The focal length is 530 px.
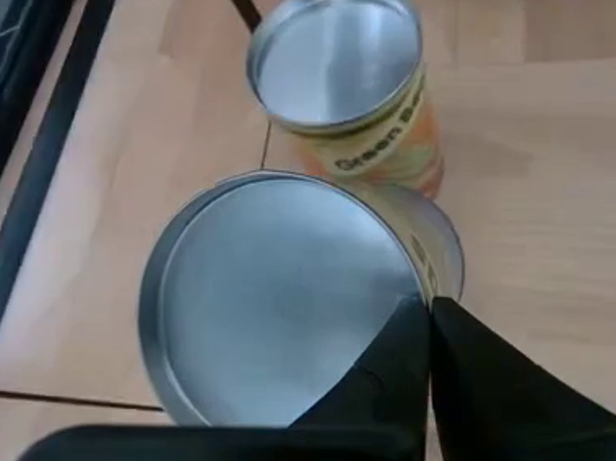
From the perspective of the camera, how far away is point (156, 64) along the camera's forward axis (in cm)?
42.6

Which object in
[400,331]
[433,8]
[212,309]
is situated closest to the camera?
[400,331]

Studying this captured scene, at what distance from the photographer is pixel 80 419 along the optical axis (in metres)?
0.33

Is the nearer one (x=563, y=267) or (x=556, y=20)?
(x=563, y=267)

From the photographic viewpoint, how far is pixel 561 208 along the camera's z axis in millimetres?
244

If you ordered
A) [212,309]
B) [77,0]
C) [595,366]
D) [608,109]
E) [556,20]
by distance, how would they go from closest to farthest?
1. [212,309]
2. [595,366]
3. [608,109]
4. [556,20]
5. [77,0]

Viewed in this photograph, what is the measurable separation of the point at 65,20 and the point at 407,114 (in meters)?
0.40

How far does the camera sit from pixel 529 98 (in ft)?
0.88

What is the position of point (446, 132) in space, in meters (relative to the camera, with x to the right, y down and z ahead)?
(0.075, -0.053, 0.277)

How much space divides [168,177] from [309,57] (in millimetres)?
205

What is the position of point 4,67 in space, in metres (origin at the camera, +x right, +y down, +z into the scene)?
(-0.237, -0.129, 0.443)

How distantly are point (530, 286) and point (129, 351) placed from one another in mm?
241

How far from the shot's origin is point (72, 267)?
0.38 meters

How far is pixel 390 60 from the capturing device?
0.19 meters

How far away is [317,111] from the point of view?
0.19m

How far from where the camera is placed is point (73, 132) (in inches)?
16.69

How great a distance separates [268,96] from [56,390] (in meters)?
0.25

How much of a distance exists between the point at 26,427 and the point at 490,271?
0.29 m

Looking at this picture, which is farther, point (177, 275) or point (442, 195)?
point (442, 195)

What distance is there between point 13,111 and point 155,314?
38.0 cm

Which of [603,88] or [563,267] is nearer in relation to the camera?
[563,267]

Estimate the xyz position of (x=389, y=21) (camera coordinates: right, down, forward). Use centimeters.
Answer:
(3.1, -7.9, 19.4)

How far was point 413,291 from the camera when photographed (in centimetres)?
10.8
